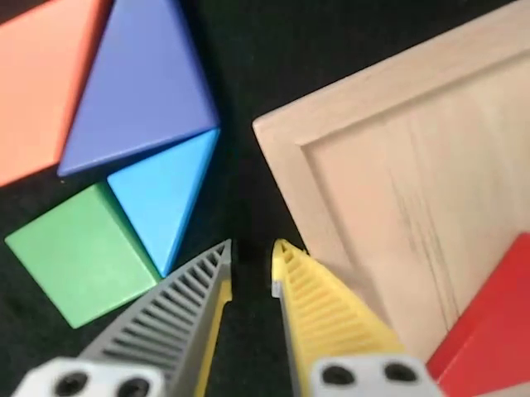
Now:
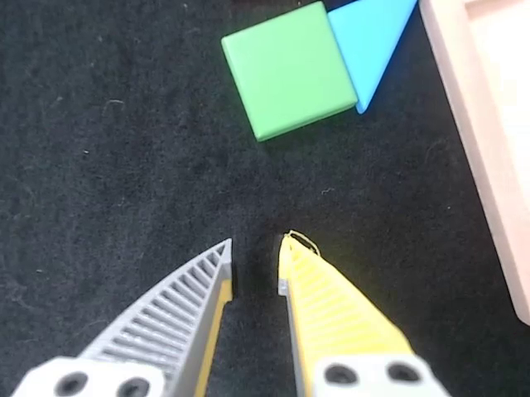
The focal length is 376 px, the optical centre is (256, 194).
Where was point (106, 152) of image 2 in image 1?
out of view
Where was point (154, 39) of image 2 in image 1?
out of view
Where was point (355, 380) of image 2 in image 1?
on the gripper
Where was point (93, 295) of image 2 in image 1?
out of view
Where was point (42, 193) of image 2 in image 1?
out of view
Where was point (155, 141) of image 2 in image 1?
out of view
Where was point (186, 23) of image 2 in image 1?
out of view
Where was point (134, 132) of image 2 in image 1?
out of view
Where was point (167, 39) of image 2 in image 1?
out of view
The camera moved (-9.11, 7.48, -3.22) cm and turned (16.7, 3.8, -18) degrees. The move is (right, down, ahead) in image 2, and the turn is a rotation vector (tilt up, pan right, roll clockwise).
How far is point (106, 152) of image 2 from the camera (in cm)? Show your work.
Same point in image 1: out of view, so can't triangulate
Depth by eye: about 13.1 cm
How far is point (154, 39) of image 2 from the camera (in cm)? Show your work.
Same point in image 1: out of view, so can't triangulate
Depth by eye: about 12.8 cm
